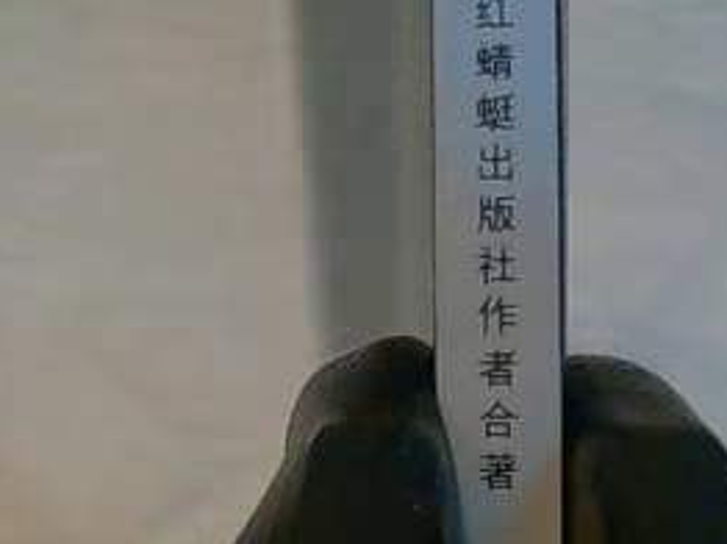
1. Depth reading at the point at (109,467) (centimetres)?
Roughly 32.6 cm
2. need distance the point at (62,462) to the point at (639,204)
Report lengths in centimetres.
Roughly 22.6 cm
3. Would you say the point at (539,512) sits under 4 cm away from the camera? Yes or no?
No
4. From this vantage point, how far off is the point at (639,204) (centimetres)?
Roughly 41.6 cm
5. What depth does the camera see the point at (459,331) at (centimetres)?
Roughly 7.7 cm
6. Looking at this photo, what's the depth of the point at (6,156) (centimetres)?
Roughly 47.1 cm
7. What's the camera depth reading for the point at (29,309) (centimetres)?
Roughly 38.4 cm
8. How far away does the point at (62,462) sit from the point where this was shot (centimetres)?
Roughly 32.9 cm
